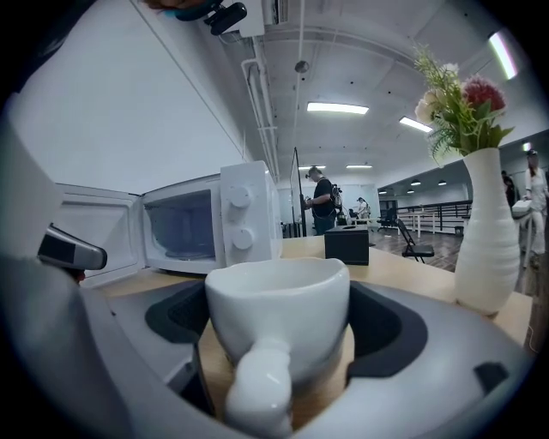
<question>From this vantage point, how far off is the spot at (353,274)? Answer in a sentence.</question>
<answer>I'd say 264 mm.</answer>
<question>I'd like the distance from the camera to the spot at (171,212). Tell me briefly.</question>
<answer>About 453 mm.</answer>
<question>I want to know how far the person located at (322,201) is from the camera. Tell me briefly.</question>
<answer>1867 mm or so.</answer>
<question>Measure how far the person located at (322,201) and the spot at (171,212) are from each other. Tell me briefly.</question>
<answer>Just about 1828 mm.</answer>
